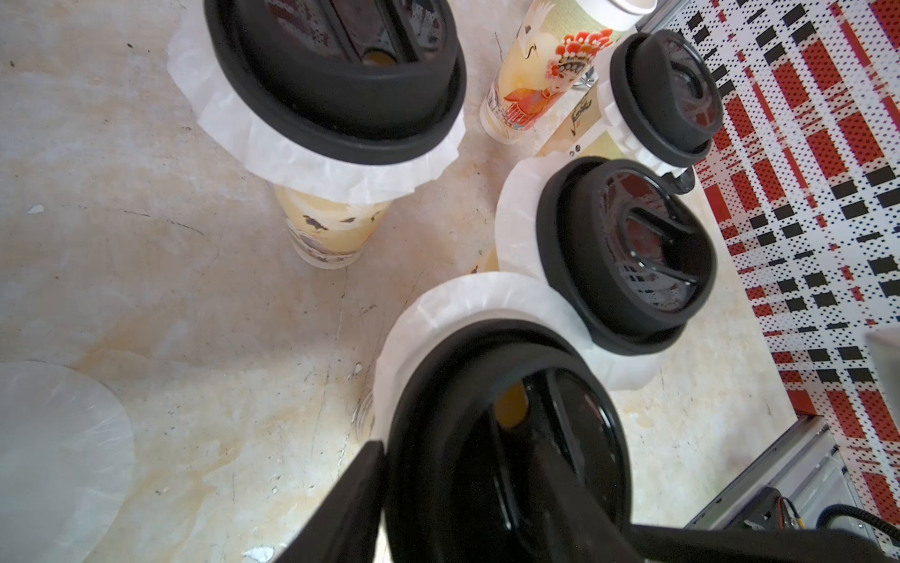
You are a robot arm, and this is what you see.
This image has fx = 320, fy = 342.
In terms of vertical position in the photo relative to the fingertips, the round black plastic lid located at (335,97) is further up.
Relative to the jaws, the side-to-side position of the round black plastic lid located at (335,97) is 1.4 in to the left.
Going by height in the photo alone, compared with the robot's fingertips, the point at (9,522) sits lower.
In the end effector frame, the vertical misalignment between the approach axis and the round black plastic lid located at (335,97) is 3.6 in up.
